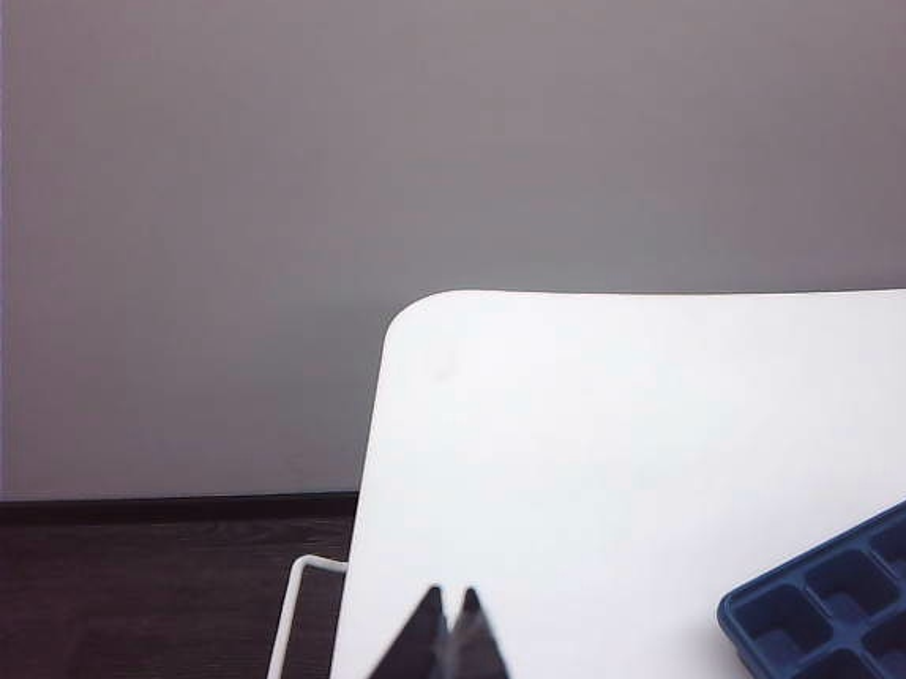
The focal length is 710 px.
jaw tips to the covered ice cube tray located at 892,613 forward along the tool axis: 125 millimetres
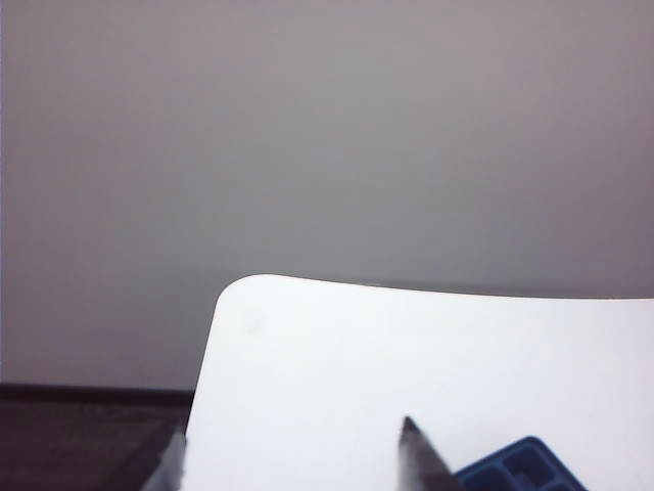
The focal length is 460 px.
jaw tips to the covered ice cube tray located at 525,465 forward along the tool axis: 156 millimetres
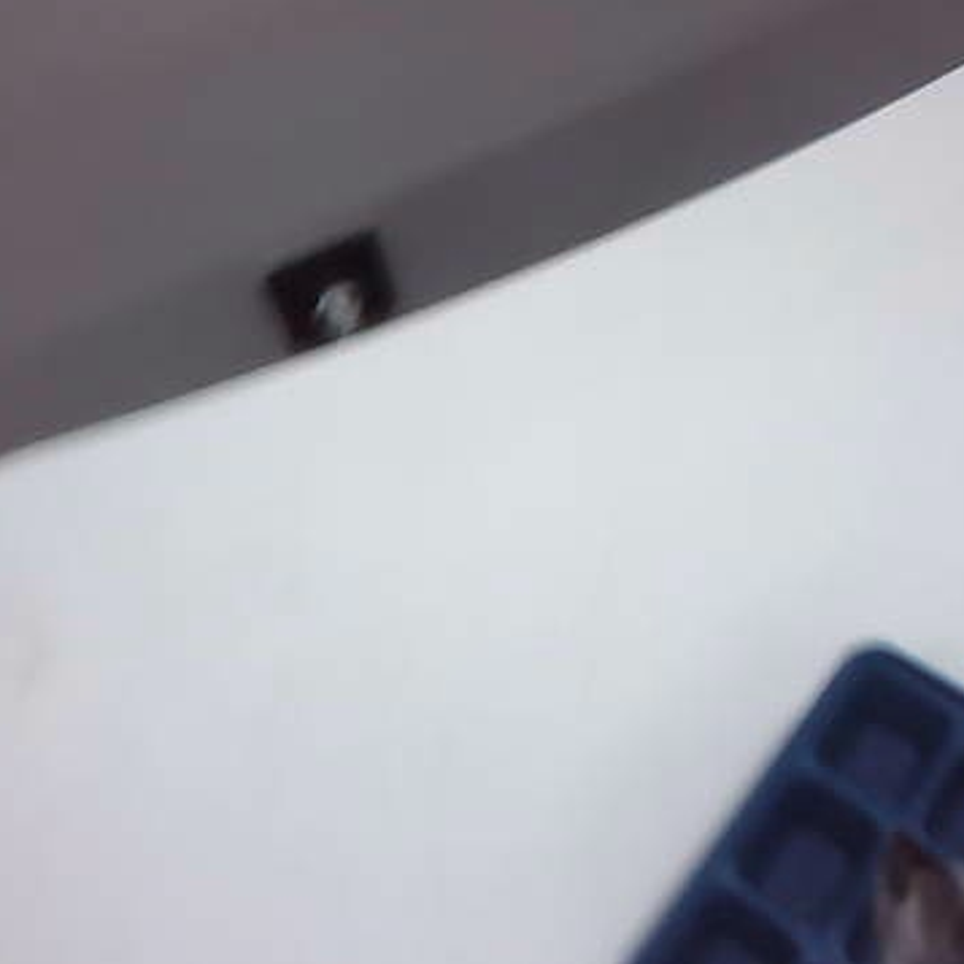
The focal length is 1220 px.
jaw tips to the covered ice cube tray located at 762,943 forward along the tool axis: 133 millimetres
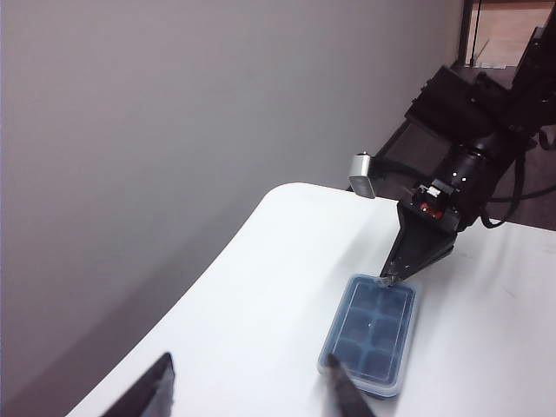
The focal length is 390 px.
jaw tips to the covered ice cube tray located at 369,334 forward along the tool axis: 195 millimetres
